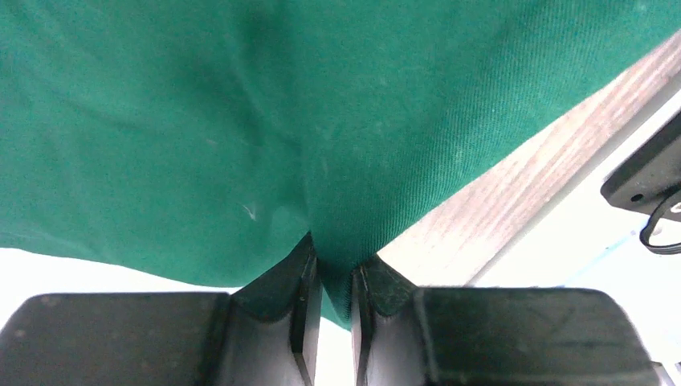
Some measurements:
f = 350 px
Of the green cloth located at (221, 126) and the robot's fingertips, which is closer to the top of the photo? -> The green cloth located at (221, 126) is closer to the top edge than the robot's fingertips.
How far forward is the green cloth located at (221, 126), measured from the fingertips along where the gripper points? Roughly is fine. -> Roughly 2 inches.
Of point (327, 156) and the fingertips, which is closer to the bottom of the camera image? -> The fingertips are closer to the bottom edge than point (327, 156).
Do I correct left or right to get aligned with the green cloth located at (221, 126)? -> Looks like left.
